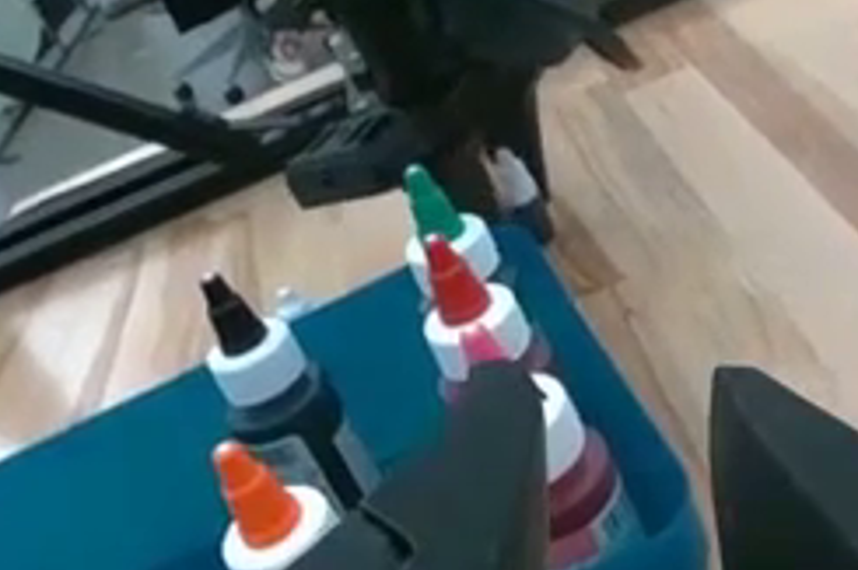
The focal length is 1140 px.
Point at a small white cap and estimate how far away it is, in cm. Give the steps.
Position in the image: (253, 375)
Endpoints: (218, 387), (294, 344)
Size in pixels = √((294 - 218)² + (387 - 344)²) = 87 px
True size ≈ 2.6 cm
Depth = focal length × true size / size in pixels = 1140 × 2.6 / 87 = 34.1 cm
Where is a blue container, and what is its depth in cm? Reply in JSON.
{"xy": [50, 561], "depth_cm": 42.5}
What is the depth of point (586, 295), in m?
0.49
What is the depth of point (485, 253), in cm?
35.3
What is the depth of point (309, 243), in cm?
63.7
